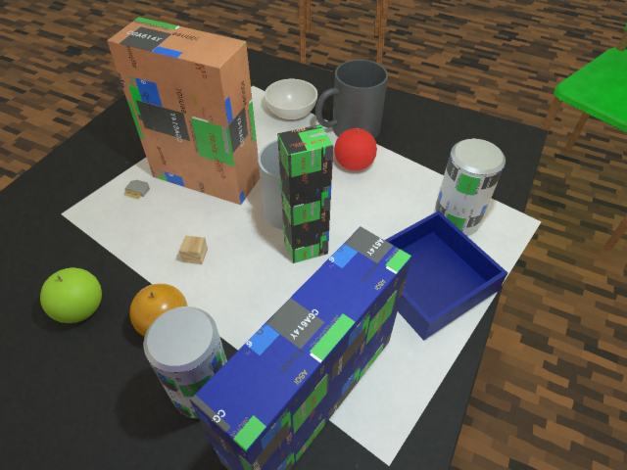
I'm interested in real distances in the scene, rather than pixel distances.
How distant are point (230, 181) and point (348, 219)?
0.569 ft

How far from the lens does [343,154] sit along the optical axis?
717 mm

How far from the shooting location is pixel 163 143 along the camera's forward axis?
671mm

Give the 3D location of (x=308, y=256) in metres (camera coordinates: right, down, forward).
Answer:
(-0.007, 0.028, 0.636)

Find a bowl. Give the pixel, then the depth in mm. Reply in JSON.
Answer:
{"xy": [291, 98], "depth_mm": 862}

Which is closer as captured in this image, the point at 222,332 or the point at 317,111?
the point at 222,332

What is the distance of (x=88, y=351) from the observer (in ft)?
1.828

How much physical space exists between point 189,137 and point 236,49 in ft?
0.458

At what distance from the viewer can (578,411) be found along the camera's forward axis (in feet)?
4.448

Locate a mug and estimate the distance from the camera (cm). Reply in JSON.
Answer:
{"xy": [356, 100], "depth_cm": 73.4}

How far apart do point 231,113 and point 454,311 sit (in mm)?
357

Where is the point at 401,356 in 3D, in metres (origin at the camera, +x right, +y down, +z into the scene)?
(0.100, 0.140, 0.554)

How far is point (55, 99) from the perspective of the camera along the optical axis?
7.508 feet

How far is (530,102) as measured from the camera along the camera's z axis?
2.295 m

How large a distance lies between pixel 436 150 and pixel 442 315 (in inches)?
13.28

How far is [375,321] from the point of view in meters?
0.452

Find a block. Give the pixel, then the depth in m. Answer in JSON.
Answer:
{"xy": [193, 250], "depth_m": 0.618}

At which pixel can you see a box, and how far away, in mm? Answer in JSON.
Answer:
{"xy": [190, 106], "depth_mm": 597}

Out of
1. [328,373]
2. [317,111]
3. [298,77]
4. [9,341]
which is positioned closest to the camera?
[328,373]

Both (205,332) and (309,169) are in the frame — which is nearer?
(205,332)

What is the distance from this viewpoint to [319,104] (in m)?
0.745
